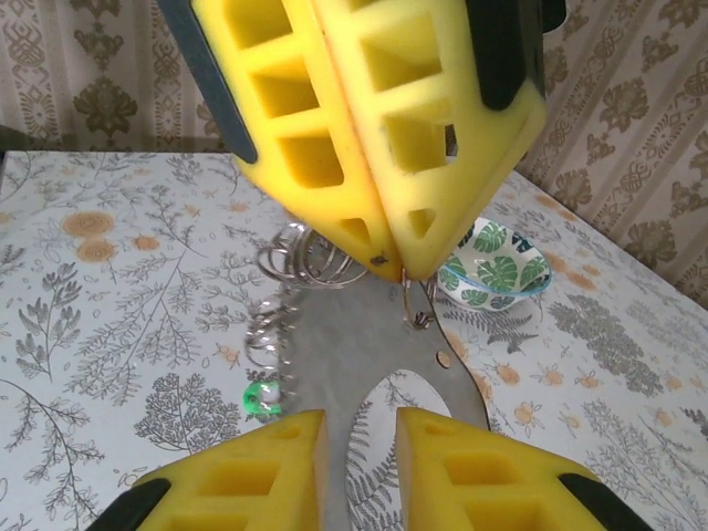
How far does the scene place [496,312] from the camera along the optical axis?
0.419m

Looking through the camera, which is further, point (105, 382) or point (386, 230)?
point (105, 382)

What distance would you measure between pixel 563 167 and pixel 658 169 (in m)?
0.142

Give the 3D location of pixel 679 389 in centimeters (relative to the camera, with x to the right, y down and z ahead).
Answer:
(29.7, 11.5, 39.3)

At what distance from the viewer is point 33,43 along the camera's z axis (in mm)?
460

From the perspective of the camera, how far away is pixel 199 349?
30.6 centimetres

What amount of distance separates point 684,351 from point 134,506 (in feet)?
1.755

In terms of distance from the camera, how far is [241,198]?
1.552ft

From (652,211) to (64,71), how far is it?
0.752m

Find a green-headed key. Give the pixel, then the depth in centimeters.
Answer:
[262,399], 28.4 centimeters

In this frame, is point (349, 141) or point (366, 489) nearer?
point (349, 141)

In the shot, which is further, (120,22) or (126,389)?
(120,22)

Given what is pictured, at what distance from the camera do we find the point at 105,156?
47.6 centimetres

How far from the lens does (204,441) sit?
0.256m

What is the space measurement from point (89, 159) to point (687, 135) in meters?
0.708

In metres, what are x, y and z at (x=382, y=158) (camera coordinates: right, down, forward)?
(0.004, -0.016, 0.065)

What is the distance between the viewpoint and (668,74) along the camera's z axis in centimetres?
54.4

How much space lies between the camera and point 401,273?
80 mm

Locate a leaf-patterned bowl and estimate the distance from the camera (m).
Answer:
[492, 264], 0.446 m
